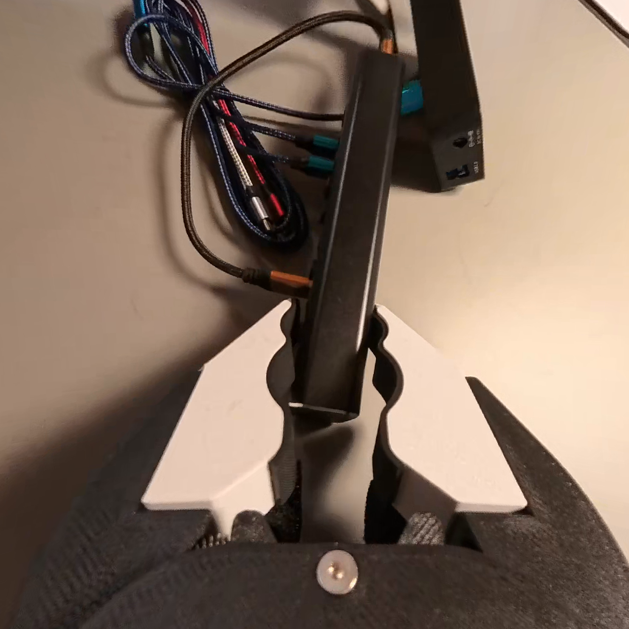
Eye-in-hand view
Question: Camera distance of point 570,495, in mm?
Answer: approximately 60 mm

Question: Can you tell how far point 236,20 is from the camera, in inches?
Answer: approximately 9.4 in

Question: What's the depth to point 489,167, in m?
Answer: approximately 0.213 m

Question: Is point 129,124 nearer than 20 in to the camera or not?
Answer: yes

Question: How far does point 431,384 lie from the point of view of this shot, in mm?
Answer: approximately 90 mm

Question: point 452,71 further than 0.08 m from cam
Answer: yes

